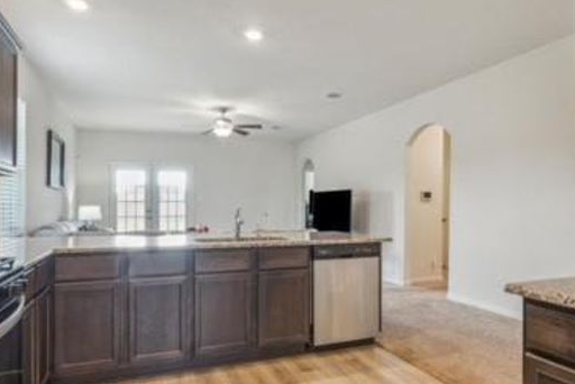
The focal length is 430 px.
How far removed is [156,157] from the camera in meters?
9.22

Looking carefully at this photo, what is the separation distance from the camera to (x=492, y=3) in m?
3.23

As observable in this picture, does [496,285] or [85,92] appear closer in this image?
[496,285]

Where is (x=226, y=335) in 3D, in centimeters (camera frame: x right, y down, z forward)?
(-44, 105, 315)

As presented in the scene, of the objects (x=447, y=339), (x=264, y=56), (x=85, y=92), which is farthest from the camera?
(x=85, y=92)

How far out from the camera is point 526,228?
4.31 meters

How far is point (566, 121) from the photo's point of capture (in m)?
3.90

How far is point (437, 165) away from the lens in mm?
6775

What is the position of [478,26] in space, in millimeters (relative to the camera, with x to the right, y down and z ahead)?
(1598, -1370, 3637)

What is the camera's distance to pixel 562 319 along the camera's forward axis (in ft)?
4.59

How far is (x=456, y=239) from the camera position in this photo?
5247 millimetres

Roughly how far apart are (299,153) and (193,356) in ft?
24.3

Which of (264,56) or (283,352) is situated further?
(264,56)

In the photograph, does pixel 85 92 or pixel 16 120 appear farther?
pixel 85 92

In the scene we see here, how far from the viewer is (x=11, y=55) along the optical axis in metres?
2.84

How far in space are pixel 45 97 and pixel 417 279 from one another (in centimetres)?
558

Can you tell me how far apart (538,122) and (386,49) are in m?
1.63

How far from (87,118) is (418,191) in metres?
5.69

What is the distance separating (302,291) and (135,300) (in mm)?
1231

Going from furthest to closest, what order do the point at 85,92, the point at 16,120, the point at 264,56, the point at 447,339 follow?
the point at 85,92 > the point at 264,56 > the point at 447,339 > the point at 16,120

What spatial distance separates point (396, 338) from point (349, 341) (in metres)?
0.52

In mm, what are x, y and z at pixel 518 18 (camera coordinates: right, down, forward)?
(1845, -1376, 3485)

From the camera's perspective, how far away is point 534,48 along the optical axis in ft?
13.6
